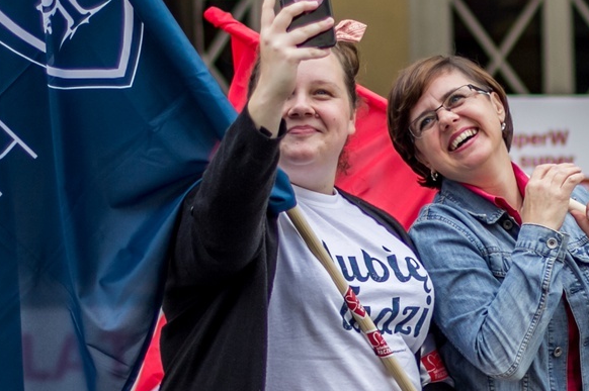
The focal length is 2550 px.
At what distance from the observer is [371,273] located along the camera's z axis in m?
5.39

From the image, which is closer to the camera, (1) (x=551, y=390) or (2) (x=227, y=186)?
(2) (x=227, y=186)

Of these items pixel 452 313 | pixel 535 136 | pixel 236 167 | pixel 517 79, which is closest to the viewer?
pixel 236 167

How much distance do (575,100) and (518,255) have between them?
5315 mm

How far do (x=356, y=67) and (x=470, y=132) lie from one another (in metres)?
0.35

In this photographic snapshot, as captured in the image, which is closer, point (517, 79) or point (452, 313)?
point (452, 313)

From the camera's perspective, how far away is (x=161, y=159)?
17.0 feet

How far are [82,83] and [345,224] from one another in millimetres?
690

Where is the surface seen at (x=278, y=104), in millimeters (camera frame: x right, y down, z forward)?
(-28, -164, 4569)

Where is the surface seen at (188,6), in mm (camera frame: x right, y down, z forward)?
(-481, -861, 11577)

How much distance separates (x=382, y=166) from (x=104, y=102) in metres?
1.83

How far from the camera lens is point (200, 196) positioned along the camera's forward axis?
4.71 meters

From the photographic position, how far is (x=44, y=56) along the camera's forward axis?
5.30 m

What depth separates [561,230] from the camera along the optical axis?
19.0 ft

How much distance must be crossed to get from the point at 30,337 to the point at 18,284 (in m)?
0.12

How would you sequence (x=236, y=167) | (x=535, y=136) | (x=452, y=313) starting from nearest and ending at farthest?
(x=236, y=167)
(x=452, y=313)
(x=535, y=136)

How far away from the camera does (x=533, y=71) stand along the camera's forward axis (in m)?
15.3

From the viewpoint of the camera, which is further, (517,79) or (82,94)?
(517,79)

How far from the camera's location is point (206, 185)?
15.3 ft

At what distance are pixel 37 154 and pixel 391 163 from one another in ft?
5.99

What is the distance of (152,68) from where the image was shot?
5.22 metres

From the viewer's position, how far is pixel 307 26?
4714 mm

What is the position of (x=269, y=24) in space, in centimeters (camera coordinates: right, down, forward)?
(-5, -32, 471)
